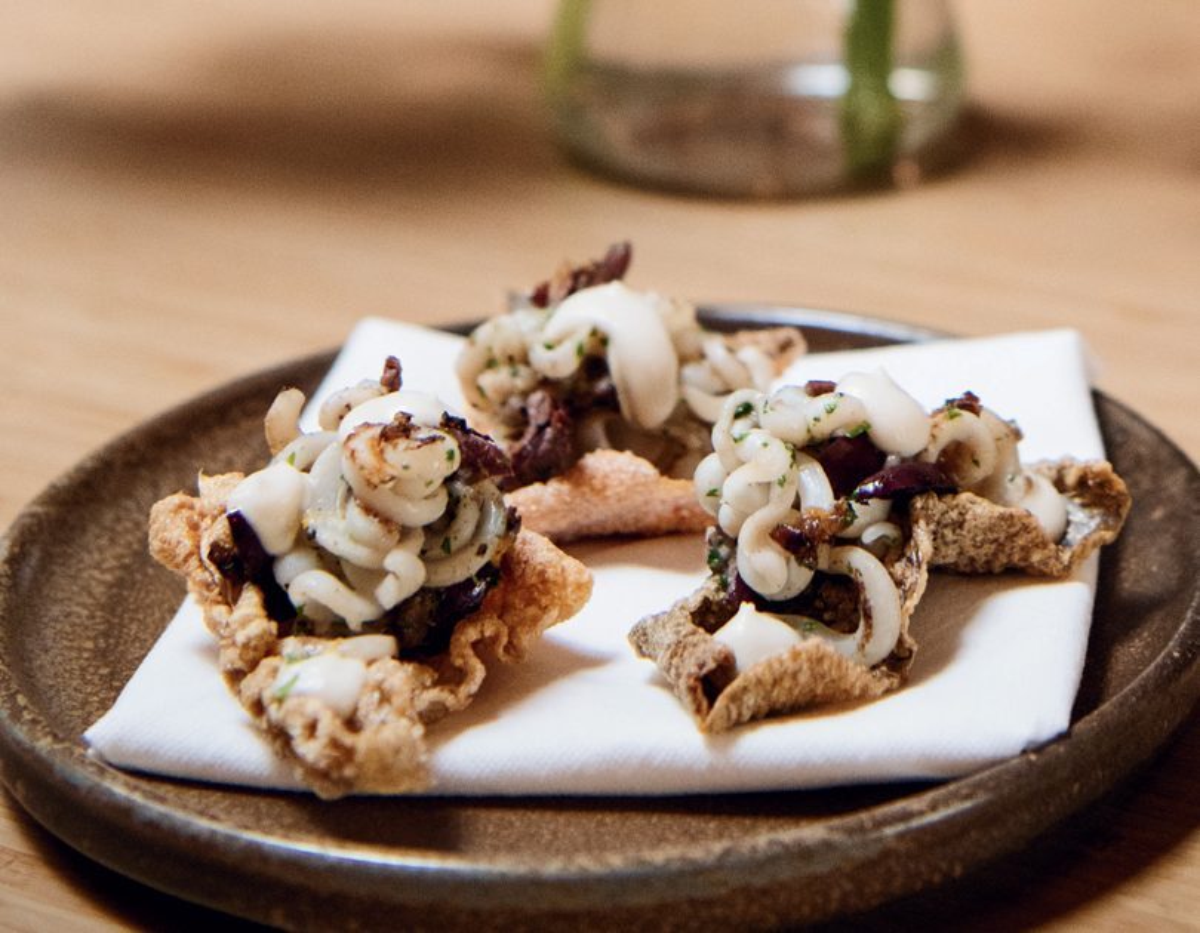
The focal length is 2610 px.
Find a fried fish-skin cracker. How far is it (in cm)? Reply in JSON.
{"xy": [387, 681], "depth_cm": 38.9}
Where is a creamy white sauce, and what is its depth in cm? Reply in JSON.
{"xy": [625, 347], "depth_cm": 47.2}
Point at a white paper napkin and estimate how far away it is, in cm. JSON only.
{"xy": [625, 704], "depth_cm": 40.4}
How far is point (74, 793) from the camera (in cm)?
38.4
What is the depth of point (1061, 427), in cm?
48.8
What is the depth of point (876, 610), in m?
0.40
